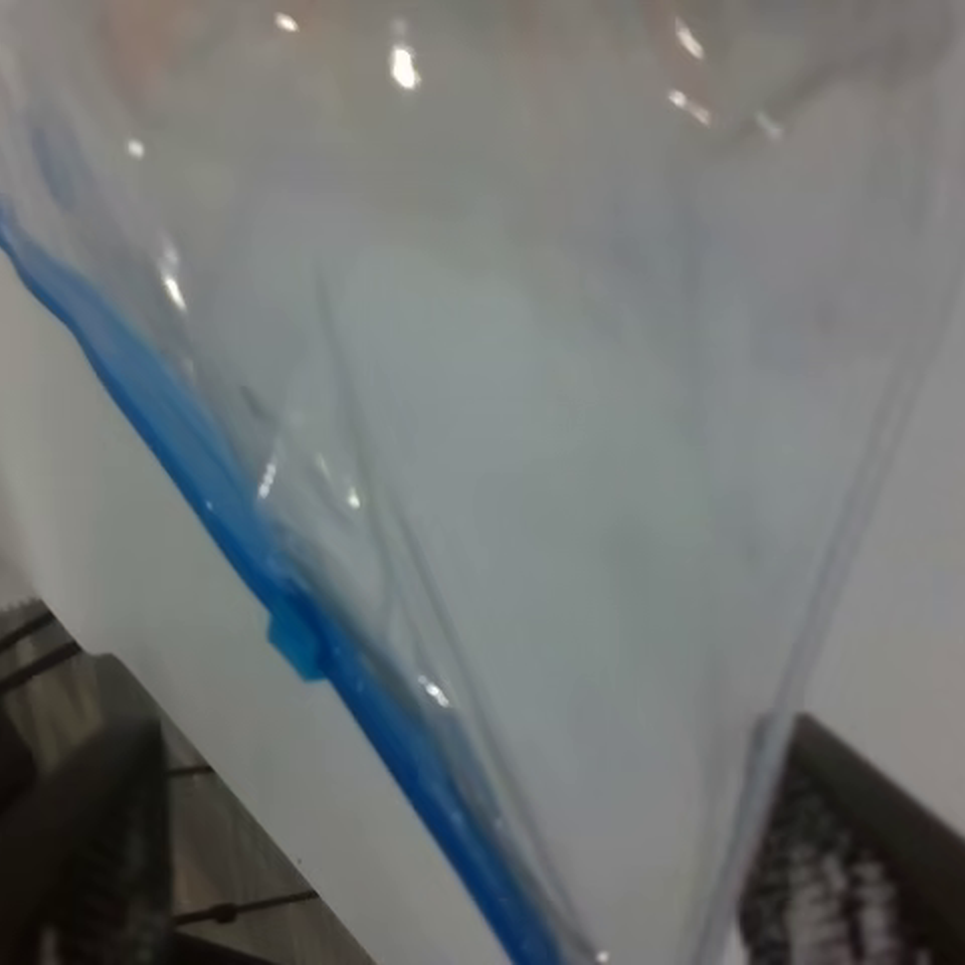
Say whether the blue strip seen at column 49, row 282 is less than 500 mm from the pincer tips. Yep
